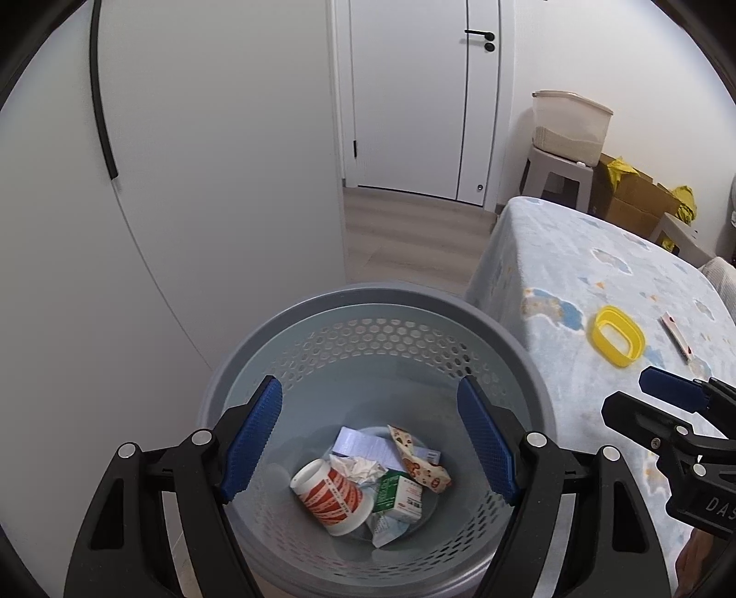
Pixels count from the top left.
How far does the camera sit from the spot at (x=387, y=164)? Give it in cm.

About 149.3 cm.

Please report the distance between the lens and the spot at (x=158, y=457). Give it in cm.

About 6.3 cm.

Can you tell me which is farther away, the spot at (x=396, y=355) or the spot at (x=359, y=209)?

The spot at (x=359, y=209).

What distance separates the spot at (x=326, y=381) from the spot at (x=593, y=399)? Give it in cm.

About 28.4 cm.

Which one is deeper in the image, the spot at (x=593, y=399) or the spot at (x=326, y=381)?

The spot at (x=326, y=381).

